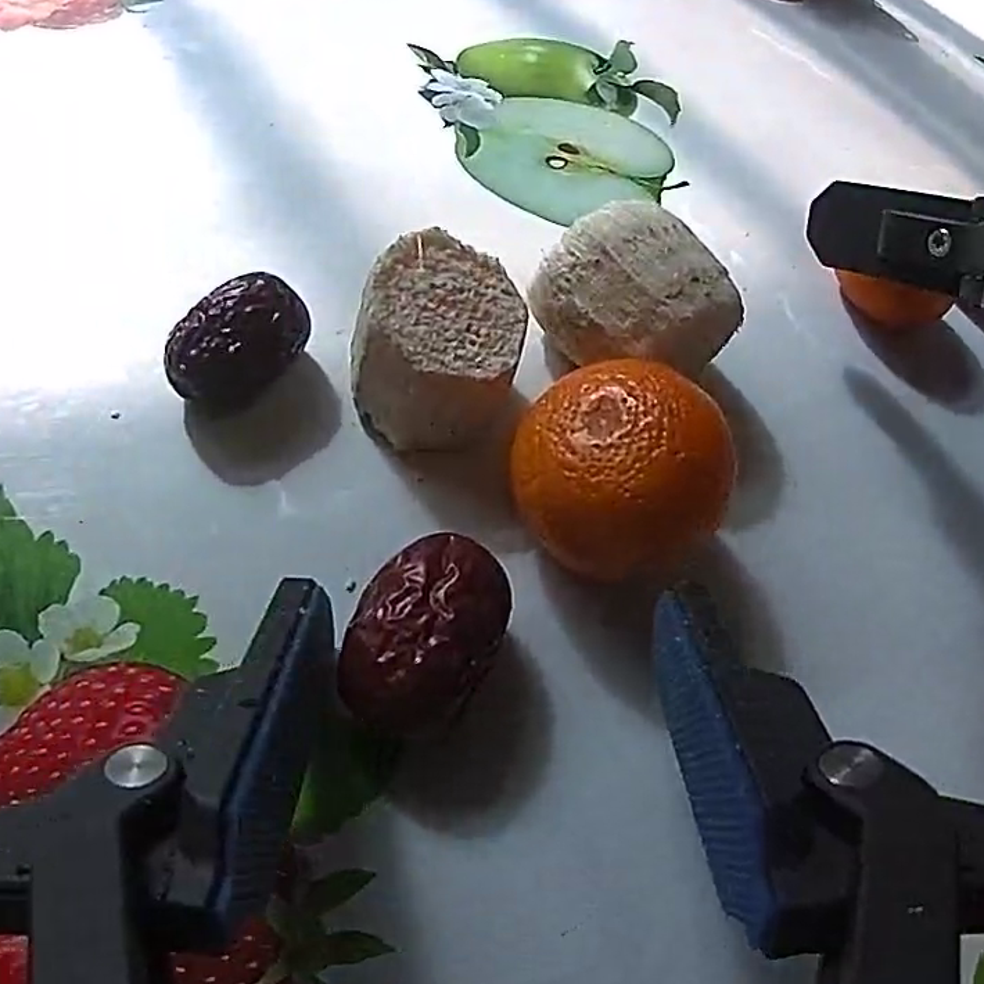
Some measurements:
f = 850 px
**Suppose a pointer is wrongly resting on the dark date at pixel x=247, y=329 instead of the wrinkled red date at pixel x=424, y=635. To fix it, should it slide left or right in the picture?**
Right

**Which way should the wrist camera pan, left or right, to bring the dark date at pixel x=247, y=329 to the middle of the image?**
Left

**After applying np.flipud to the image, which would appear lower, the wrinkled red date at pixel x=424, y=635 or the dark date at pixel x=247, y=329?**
The dark date

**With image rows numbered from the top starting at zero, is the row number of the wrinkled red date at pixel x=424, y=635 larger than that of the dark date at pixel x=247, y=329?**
Yes

